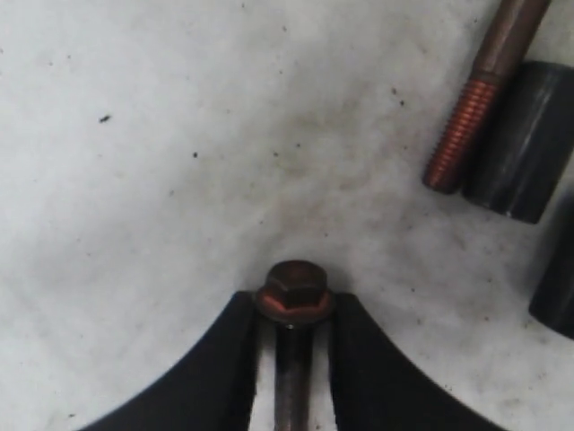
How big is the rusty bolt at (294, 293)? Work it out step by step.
Real size ~ 1.9 cm
Opposite edges: (256, 293), (331, 293)
Apparent size = 331 - 256 = 75 px
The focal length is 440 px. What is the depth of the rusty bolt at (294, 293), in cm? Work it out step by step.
Distance from the camera = focal length * real size / apparent size = 440 * 1.9 / 75 = 11.1 cm
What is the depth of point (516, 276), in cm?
11.8
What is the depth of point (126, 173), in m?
0.12
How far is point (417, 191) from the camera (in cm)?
11.4
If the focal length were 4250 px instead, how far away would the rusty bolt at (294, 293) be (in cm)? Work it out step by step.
Distance from the camera = focal length * real size / apparent size = 4250 * 1.9 / 75 = 107.7 cm
